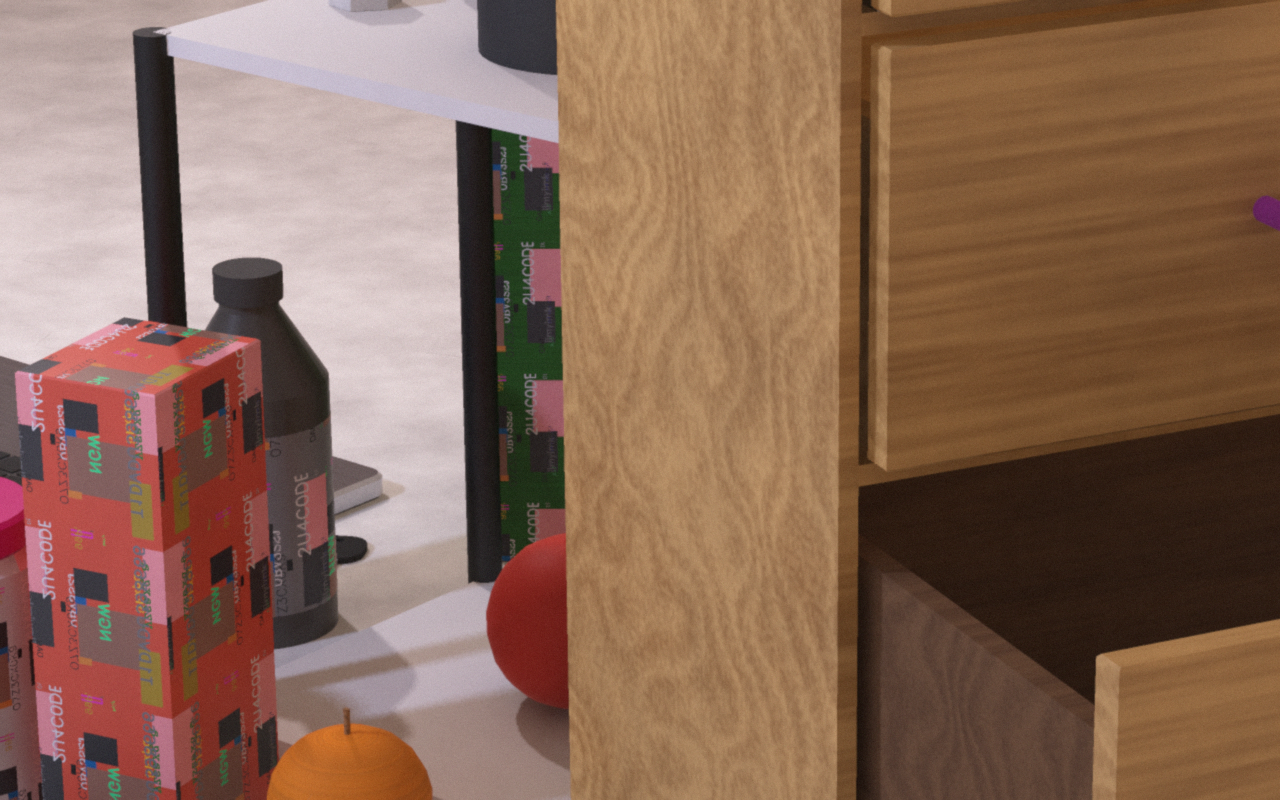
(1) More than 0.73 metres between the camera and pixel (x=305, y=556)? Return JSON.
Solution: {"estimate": true}
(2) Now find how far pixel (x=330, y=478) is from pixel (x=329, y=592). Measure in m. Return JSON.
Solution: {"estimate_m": 0.05}
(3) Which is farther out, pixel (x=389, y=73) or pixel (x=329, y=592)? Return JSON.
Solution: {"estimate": "pixel (x=329, y=592)"}
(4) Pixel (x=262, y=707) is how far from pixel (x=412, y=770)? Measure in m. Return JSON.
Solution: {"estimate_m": 0.08}
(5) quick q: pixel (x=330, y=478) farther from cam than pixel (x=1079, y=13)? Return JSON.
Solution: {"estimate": true}
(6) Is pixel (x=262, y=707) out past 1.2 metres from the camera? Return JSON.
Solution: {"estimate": true}
